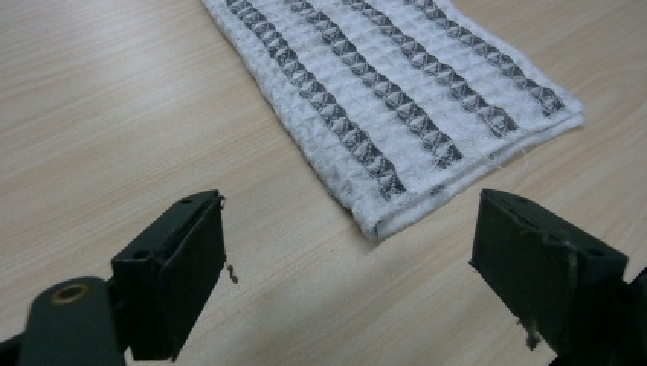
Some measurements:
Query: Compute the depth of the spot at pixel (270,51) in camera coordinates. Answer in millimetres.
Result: 198 millimetres.
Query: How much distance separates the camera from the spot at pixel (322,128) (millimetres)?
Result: 166 millimetres.
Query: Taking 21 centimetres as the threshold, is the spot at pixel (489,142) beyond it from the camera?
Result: No.
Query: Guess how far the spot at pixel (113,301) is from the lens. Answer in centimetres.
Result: 6.2 centimetres.
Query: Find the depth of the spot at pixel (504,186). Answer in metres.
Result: 0.150 metres.
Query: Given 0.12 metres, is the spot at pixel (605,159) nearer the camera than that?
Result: No.
